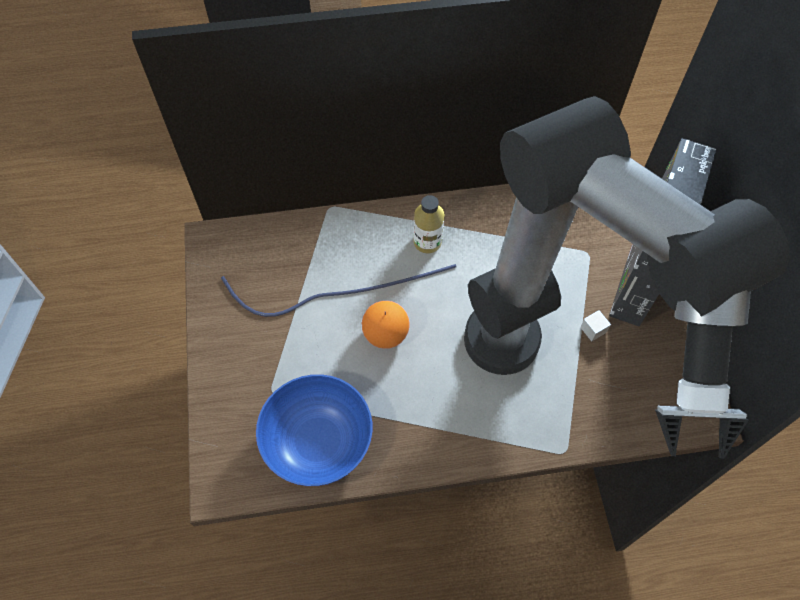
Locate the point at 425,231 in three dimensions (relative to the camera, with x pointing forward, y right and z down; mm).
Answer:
(1391, 46, -123)

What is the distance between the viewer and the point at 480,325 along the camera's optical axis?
1345mm

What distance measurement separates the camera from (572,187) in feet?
2.810

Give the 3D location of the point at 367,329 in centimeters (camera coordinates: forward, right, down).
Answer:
(131.5, -5.5, 5.0)

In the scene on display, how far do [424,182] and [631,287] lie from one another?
0.629 m

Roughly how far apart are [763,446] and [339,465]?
1.512 m

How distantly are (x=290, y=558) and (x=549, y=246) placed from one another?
140.4 cm

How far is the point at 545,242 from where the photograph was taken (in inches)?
39.17

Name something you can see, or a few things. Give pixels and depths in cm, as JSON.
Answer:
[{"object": "bowl", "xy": [314, 430], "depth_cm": 128.6}, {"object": "cube", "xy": [595, 325], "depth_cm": 134.7}]

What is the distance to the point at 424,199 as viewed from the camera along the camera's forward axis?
136.0 centimetres

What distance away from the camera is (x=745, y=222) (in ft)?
2.747

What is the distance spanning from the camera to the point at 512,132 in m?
0.861

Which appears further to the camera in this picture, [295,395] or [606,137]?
[295,395]

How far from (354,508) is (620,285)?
3.612 feet

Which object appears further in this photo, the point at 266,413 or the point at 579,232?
the point at 579,232

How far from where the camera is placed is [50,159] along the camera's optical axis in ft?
8.927

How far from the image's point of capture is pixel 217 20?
206.5 cm

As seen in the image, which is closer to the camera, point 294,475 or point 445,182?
point 294,475
